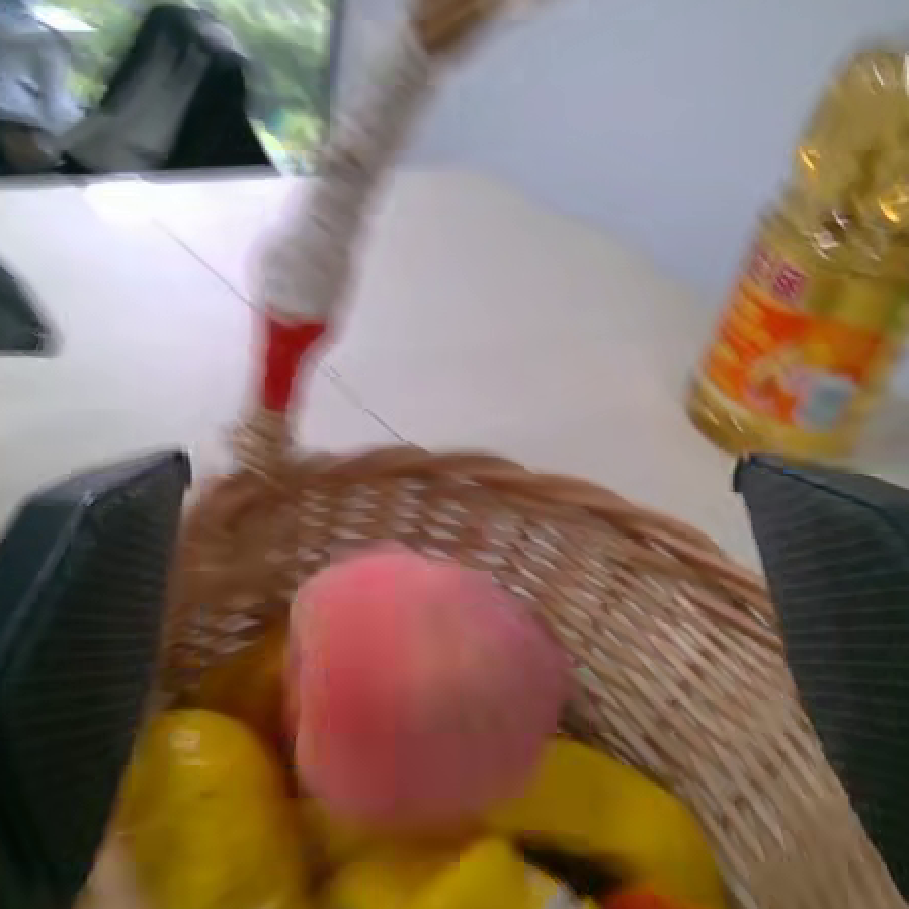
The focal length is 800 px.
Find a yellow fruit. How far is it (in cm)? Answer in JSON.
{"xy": [586, 806], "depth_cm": 21.6}
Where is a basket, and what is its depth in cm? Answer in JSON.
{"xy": [667, 628], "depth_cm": 23.3}
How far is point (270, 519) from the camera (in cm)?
21.8
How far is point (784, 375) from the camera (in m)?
0.43
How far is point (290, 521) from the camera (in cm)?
22.3
